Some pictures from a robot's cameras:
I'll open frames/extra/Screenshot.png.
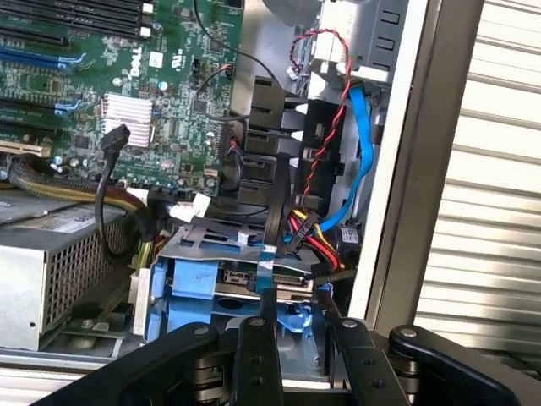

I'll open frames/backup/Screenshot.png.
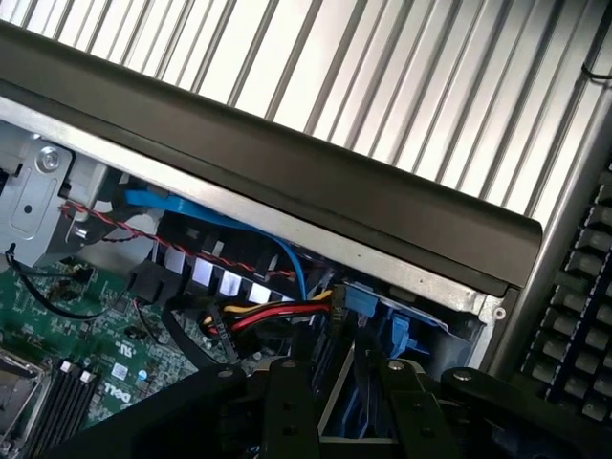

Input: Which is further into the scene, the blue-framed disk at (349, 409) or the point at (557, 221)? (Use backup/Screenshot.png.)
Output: the point at (557, 221)
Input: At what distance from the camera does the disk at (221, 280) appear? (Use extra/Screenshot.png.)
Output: about 21.5 cm
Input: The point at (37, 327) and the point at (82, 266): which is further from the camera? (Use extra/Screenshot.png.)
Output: the point at (82, 266)
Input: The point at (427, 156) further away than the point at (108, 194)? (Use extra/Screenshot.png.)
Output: nope
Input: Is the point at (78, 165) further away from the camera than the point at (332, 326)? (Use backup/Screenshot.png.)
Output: yep
